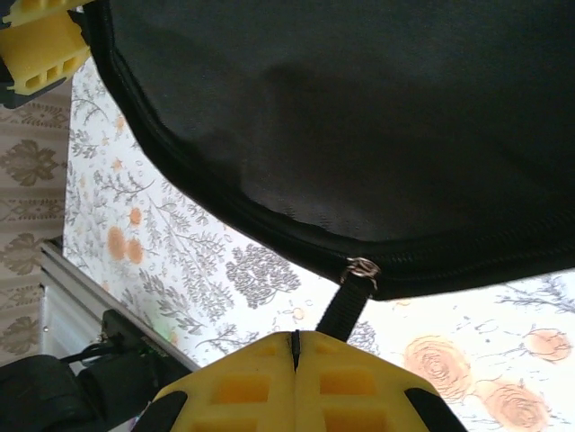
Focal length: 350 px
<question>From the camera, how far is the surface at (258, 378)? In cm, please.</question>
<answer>It's 7.1 centimeters away.</answer>
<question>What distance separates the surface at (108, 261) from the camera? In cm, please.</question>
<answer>42.5 centimeters.</answer>
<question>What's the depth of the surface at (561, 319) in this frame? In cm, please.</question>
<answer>Roughly 16.7 centimeters from the viewpoint.</answer>
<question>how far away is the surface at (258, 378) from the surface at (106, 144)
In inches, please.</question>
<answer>Approximately 16.4 inches.</answer>
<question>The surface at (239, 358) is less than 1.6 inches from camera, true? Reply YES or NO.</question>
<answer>NO.</answer>
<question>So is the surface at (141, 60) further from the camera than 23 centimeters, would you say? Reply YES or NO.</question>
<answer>NO.</answer>
